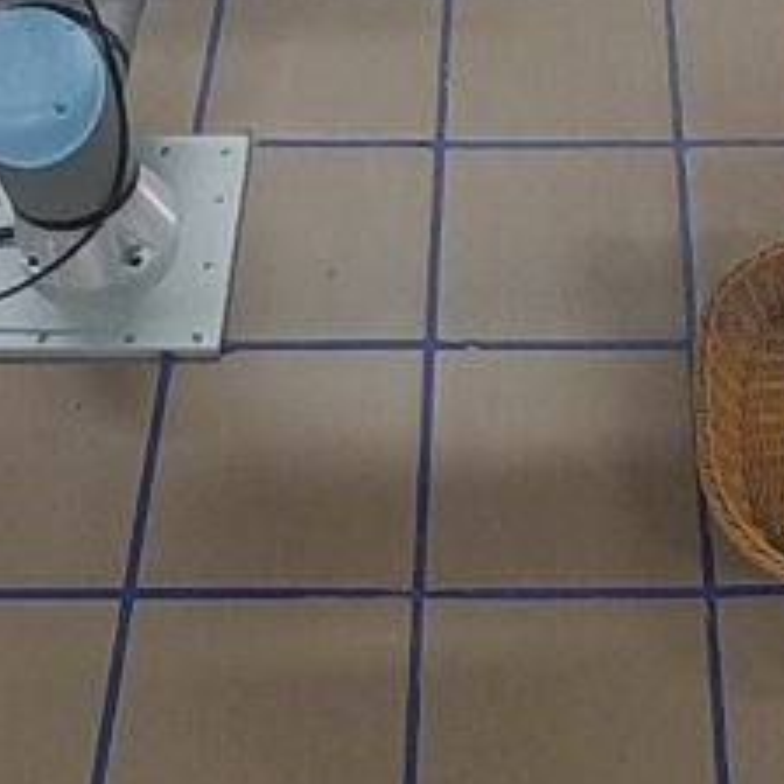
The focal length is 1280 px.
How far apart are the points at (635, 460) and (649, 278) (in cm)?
19.6
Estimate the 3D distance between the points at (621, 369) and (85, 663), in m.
0.517
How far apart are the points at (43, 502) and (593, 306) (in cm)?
51.7
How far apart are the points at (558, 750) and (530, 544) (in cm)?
17.6
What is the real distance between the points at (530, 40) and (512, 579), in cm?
61.8
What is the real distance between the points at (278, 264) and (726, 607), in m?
0.535
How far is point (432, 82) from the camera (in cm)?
134.0
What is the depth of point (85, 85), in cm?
103.2
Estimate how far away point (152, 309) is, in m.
1.188
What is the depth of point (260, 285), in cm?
122.0
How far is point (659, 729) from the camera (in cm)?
100.5
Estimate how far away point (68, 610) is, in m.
1.057
